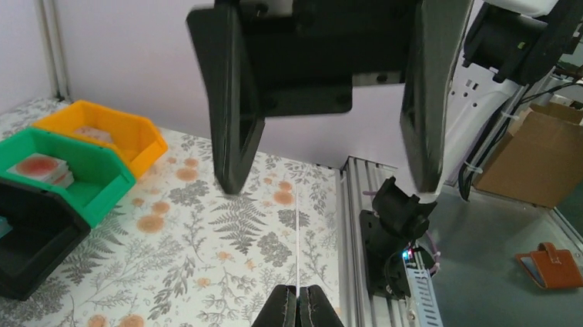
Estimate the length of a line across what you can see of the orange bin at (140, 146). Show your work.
Physical size ≈ 18.4 cm
Edges: (63, 109), (158, 156)
Size in the image = √((158 − 63)² + (156 − 109)²) = 106 px
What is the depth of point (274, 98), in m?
0.18
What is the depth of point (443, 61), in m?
0.12
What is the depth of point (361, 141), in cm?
83.0
